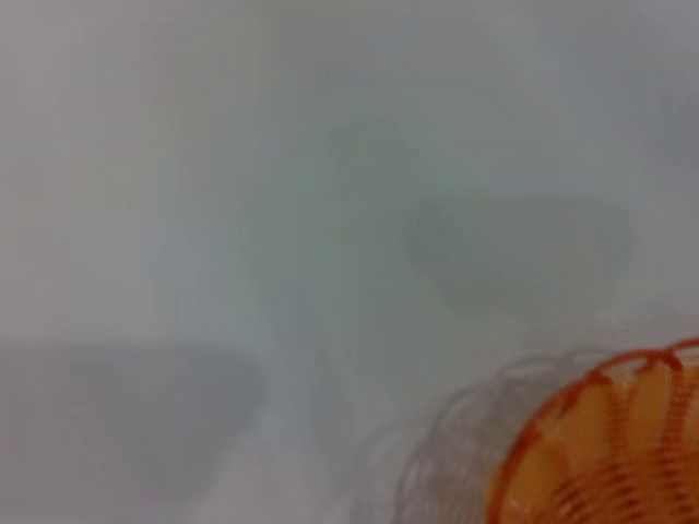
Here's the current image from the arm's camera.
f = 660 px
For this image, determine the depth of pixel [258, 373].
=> 230 millimeters.
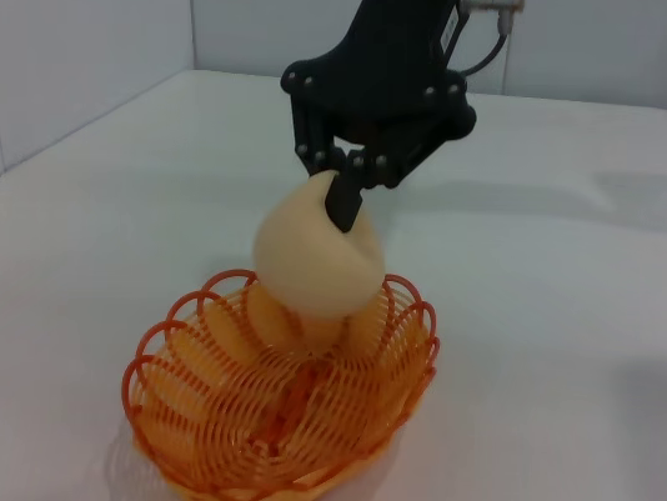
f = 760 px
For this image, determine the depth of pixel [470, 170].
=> 707 millimeters.
